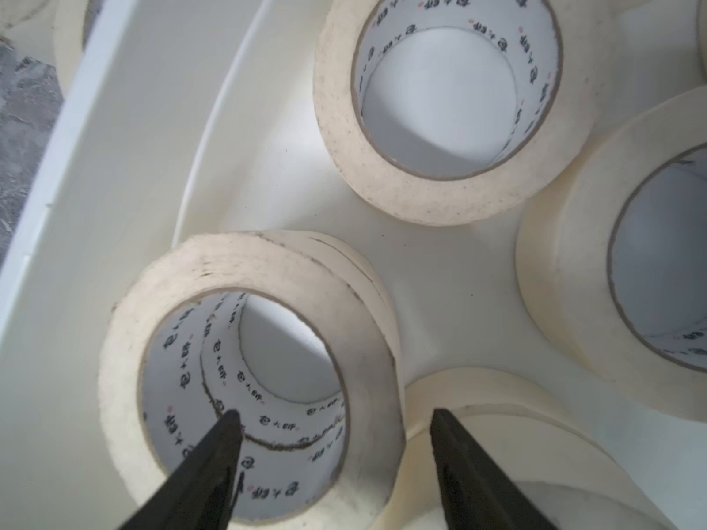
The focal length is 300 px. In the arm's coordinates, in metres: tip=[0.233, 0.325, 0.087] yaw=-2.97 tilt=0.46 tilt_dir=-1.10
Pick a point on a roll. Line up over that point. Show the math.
Roll: pixel (321, 449)
Where the gripper would land: (343, 420)
Offset right in the image ≈ -0.012 m
Offset up in the image ≈ -0.025 m
Image right, in the arm's axes = (cos(yaw), sin(yaw)) = (cos(-2.97), sin(-2.97)) = (-0.985, -0.171)
Image up, in the arm's axes = (-sin(yaw), cos(yaw)) = (0.171, -0.985)
Move = offset right * image right + offset up * image up = -0.012 * (-0.985, -0.171) + (-0.025) * (0.171, -0.985) = (0.008, 0.027) m
Goal = tip + move = (0.233, 0.325) + (0.008, 0.027) = (0.241, 0.352) m
Distance to move = sqrt(0.008^2 + 0.027^2) = 0.028 m
Lined up already (within 0.02 m)? 0.028 >= 0.02, so no
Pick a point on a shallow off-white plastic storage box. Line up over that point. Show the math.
Shallow off-white plastic storage box: pixel (186, 146)
Where the gripper would land: (343, 420)
Offset right in the image ≈ -0.075 m
Offset up in the image ≈ 0.096 m
Image right, in the arm's axes = (cos(yaw), sin(yaw)) = (cos(-2.97), sin(-2.97)) = (-0.985, -0.171)
Image up, in the arm's axes = (-sin(yaw), cos(yaw)) = (0.171, -0.985)
Move = offset right * image right + offset up * image up = -0.075 * (-0.985, -0.171) + 0.096 * (0.171, -0.985) = (0.090, -0.082) m
Goal = tip + move = (0.233, 0.325) + (0.090, -0.082) = (0.323, 0.243) m
Distance to move = sqrt(0.090^2 + (-0.082)^2) = 0.122 m
Lined up already (within 0.02 m)? 0.122 >= 0.02, so no
